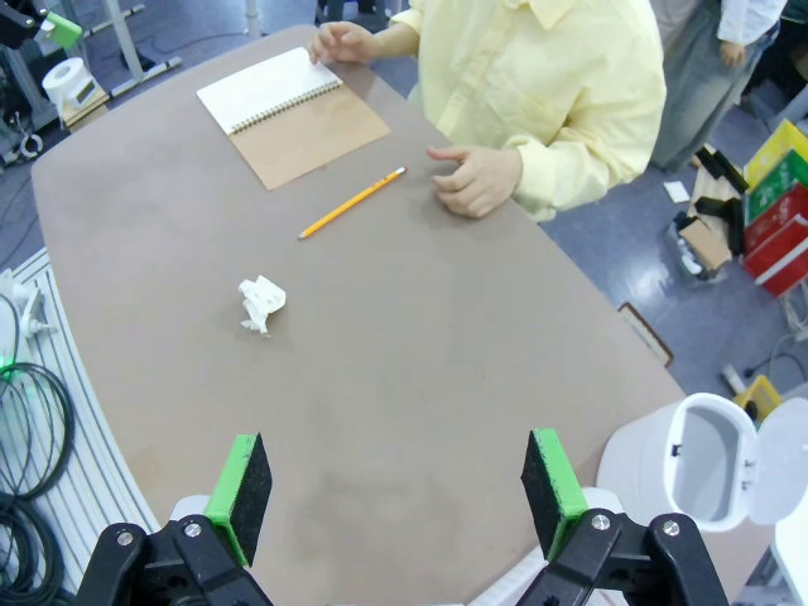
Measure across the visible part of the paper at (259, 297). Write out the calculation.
Real size ≈ 5.8 cm
Edge pixels: (243, 325), (270, 281)
Size in the image = √((270 - 243)² + (325 - 281)²) = 52 px
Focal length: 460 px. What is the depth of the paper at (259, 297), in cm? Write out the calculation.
Depth = focal length × real size / size in the image = 460 × 5.8 / 52 = 51.3 cm
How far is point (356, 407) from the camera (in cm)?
48.0
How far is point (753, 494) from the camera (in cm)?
32.6
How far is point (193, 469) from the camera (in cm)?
43.3
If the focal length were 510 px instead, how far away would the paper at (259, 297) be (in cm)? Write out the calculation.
Depth = focal length × real size / size in the image = 510 × 5.8 / 52 = 56.9 cm
